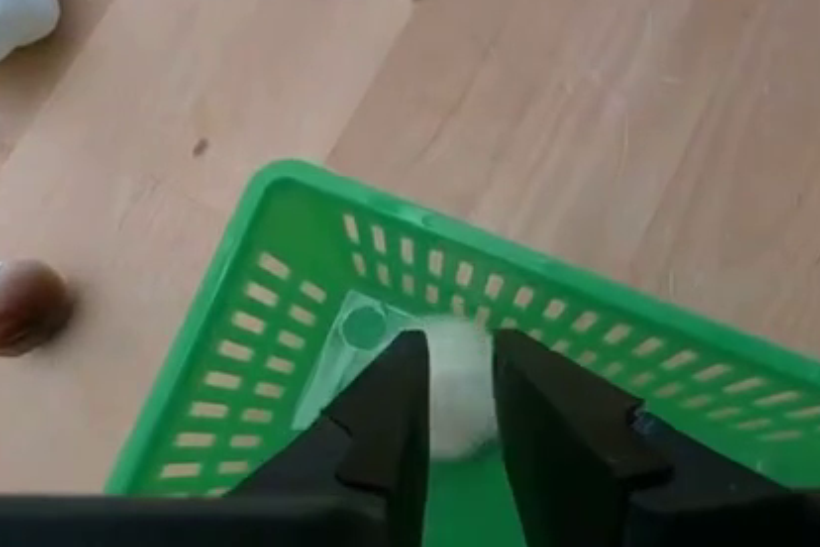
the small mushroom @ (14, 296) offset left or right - left 11.5 cm
